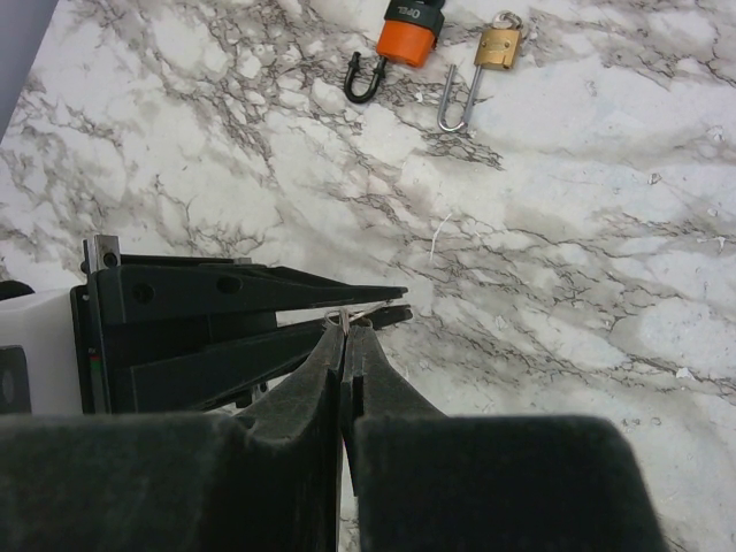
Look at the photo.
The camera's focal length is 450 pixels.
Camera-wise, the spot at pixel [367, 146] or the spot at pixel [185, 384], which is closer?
The spot at pixel [185, 384]

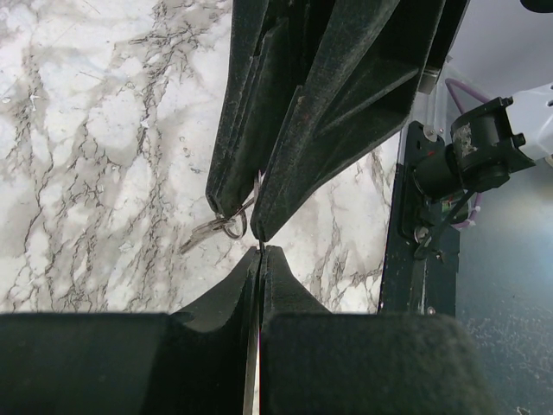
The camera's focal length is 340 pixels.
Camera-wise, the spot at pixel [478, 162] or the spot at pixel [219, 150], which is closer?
The spot at pixel [219, 150]

